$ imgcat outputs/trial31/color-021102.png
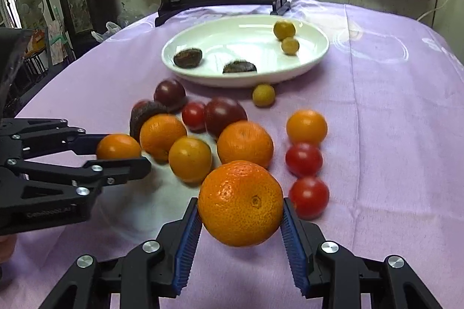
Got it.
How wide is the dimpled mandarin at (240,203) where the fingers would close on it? 4 centimeters
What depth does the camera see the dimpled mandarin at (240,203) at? 10 centimeters
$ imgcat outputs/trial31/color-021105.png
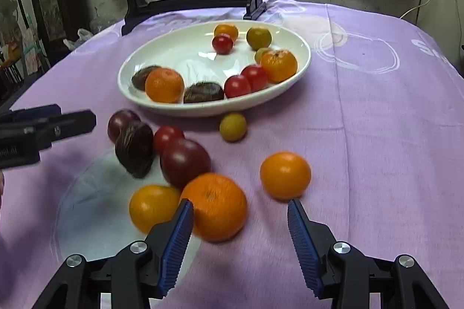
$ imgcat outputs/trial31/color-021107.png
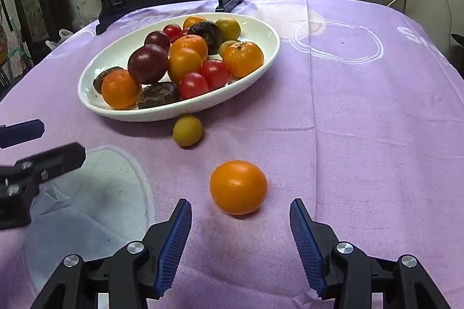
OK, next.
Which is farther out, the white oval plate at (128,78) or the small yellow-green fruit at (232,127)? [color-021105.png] The white oval plate
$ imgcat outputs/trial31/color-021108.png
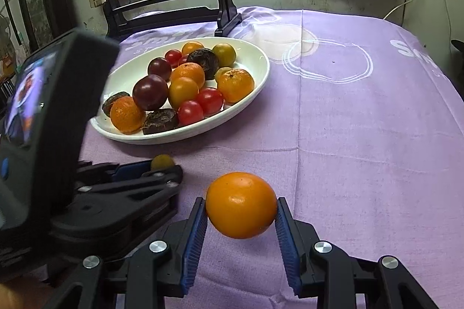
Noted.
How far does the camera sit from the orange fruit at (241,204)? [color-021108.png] 10 centimeters
